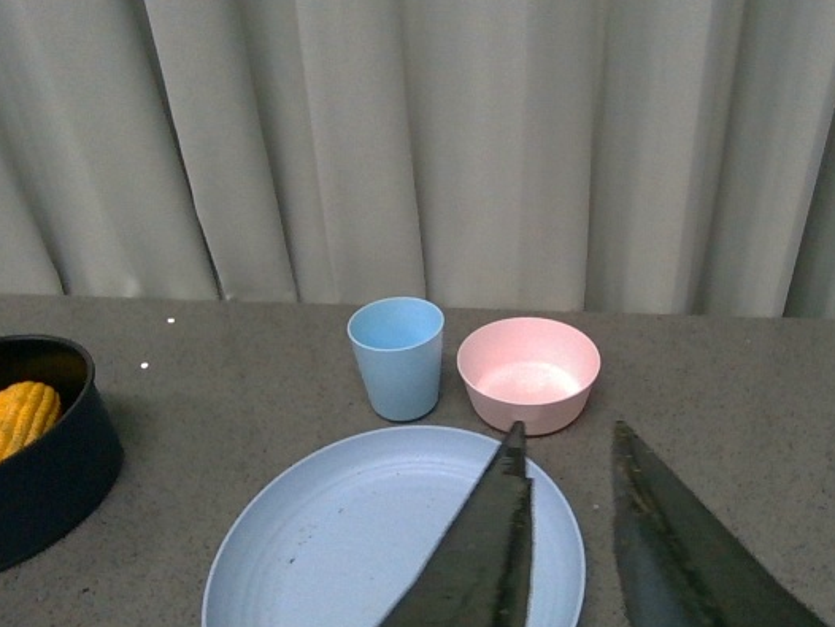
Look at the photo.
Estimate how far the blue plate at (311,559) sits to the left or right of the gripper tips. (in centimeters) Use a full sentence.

The lateral move that lines the hand up with the blue plate at (311,559) is 13.0 centimeters left.

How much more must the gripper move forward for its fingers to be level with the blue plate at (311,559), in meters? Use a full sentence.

The forward distance from the fingertips along the approach axis to the blue plate at (311,559) is 0.187 meters.

